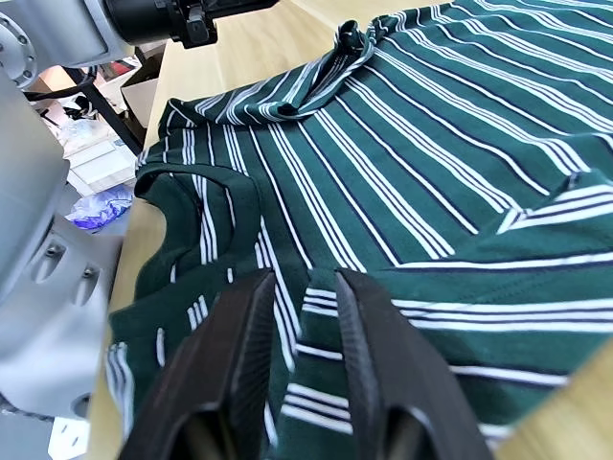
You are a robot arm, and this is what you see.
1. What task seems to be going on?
The robot seems to be folding or spreading out a garment on a table.
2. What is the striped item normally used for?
Wearing as clothing.
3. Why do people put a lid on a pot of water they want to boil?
The lid keeps heat in, so the water boils faster.
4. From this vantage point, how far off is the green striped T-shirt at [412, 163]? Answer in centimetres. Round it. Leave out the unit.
16
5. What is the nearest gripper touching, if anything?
It seems to be at or just above the green striped fabric, but it's not clear whether it's touching it.
